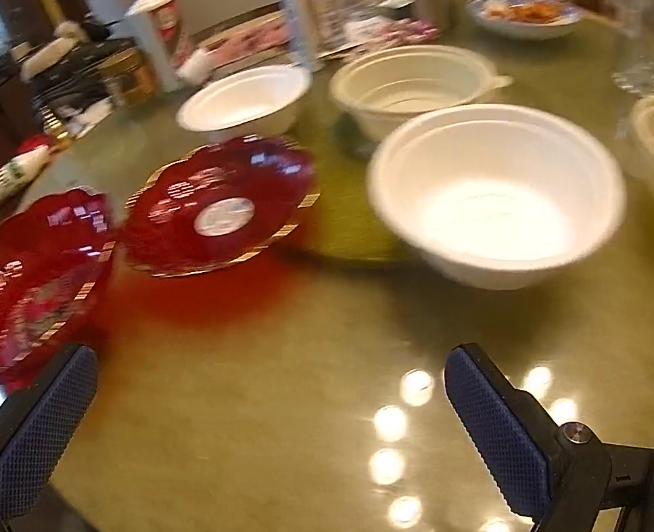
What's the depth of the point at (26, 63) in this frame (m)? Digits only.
0.564
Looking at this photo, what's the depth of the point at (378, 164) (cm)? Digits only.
24.6
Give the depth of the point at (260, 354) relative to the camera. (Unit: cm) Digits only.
27.7
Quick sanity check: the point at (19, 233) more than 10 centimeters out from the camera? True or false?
True.
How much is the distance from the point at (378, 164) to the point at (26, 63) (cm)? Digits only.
74.0
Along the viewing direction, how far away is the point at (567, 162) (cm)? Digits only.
23.9
